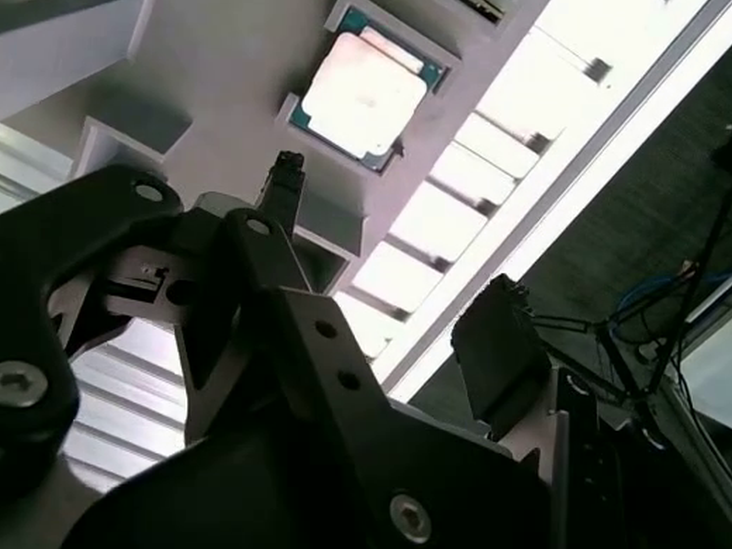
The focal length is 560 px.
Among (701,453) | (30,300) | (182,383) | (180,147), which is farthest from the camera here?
(701,453)

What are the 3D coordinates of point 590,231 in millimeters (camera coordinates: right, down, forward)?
(489, -93, 1228)

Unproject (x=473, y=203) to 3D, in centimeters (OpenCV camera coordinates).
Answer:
(5.5, -3.6, 28.7)

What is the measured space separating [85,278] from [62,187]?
19 mm

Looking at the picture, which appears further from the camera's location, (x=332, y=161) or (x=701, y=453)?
(x=701, y=453)

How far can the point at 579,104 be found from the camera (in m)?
0.258

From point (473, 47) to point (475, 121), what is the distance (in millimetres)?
36

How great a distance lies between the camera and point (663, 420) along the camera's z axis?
40.05 inches

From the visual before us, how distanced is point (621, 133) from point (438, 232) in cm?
9.8

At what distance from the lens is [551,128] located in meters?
0.265

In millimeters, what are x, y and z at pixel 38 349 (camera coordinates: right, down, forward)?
(-39, 9, 64)

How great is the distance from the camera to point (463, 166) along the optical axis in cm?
27.6

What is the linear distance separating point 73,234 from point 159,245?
16mm

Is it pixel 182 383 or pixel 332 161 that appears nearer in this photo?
pixel 332 161

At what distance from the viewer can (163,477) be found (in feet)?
0.204

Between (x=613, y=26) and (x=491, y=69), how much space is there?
0.177 feet

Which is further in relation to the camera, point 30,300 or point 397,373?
point 397,373

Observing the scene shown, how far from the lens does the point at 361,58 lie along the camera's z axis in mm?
229

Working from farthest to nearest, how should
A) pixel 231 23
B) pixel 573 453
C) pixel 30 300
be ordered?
pixel 231 23, pixel 573 453, pixel 30 300

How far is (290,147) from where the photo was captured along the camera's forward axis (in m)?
0.265

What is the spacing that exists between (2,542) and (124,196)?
0.060m

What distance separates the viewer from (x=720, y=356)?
1.226m

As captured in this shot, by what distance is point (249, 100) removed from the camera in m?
0.254
